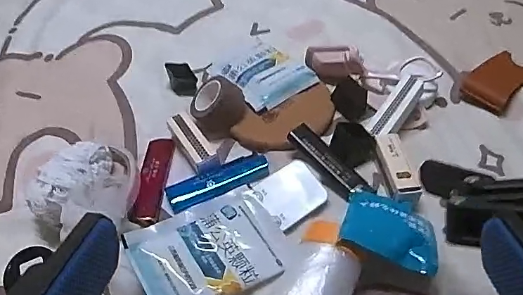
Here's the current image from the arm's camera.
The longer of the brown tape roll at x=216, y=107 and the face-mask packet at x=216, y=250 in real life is the face-mask packet.
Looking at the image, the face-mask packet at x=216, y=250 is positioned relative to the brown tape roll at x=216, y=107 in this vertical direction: down.
